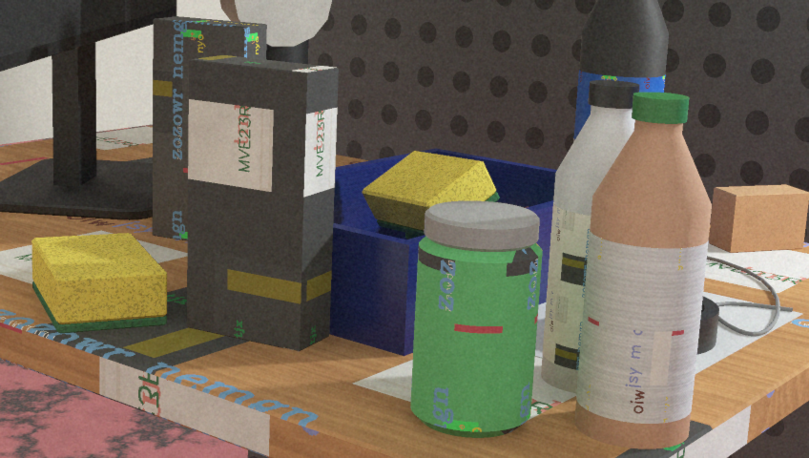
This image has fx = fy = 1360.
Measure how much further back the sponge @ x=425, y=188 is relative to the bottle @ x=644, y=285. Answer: approximately 299 millimeters
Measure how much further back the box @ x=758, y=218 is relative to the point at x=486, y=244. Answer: approximately 477 millimeters
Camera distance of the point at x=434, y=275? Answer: approximately 744 millimeters
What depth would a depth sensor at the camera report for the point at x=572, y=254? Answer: approximately 821 millimeters
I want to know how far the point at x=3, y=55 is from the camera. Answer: approximately 1064 millimeters
